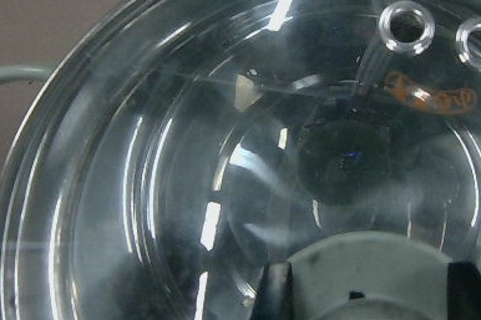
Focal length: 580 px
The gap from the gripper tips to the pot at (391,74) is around 9.8cm.
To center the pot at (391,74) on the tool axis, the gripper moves 1.4cm to the right and 5.5cm up.
